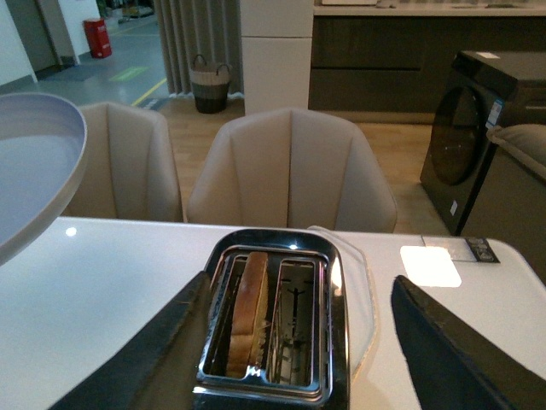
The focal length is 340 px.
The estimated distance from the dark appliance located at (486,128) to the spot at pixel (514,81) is 23.5 cm.
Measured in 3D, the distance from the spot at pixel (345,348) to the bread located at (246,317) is 9.2 cm.
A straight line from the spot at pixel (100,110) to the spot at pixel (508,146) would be 149.3 cm long.
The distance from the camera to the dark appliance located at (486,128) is 156.5 cm.
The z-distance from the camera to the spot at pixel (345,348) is 29.6 cm.
